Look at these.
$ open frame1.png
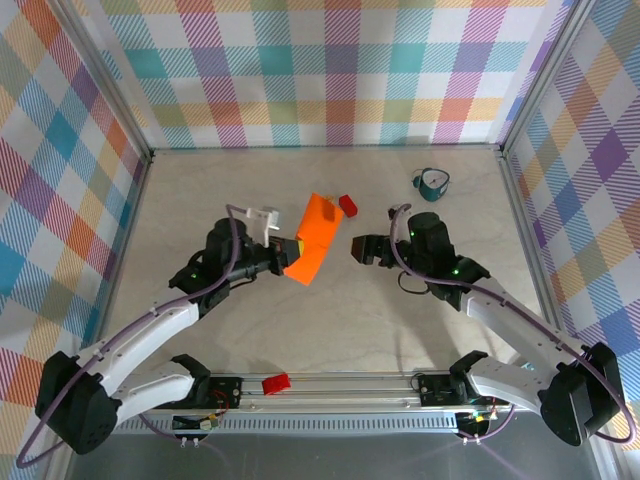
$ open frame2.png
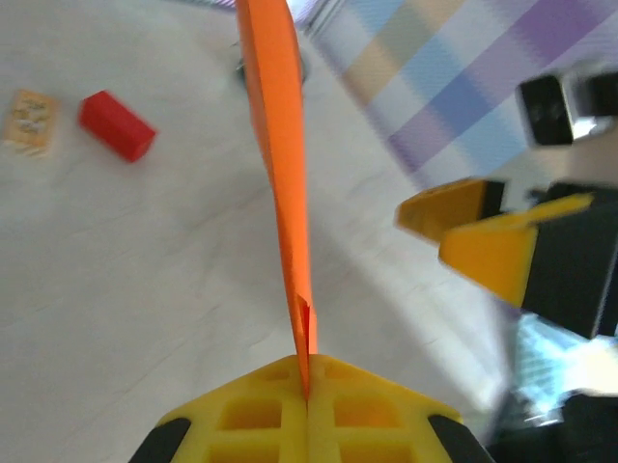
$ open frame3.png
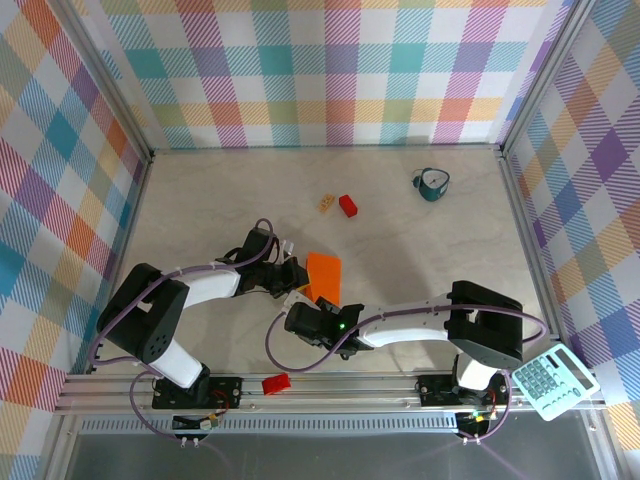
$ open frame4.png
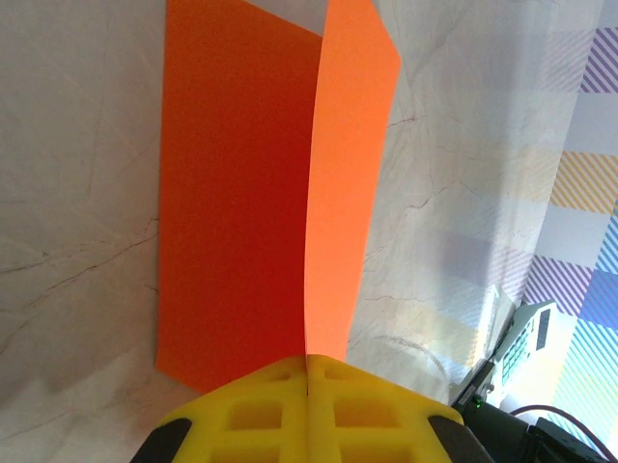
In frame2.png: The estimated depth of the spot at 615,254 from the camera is 14.6 centimetres.
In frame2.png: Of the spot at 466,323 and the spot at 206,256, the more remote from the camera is the spot at 466,323.
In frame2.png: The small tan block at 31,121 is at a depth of 30.5 centimetres.
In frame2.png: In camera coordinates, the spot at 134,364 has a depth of 27.2 centimetres.
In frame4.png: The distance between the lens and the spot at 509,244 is 41.8 centimetres.
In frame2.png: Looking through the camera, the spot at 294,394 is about 7.1 centimetres away.
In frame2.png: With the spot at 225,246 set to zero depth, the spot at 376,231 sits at 16.6 centimetres.
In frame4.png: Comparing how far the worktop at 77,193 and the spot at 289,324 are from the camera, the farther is the spot at 289,324.
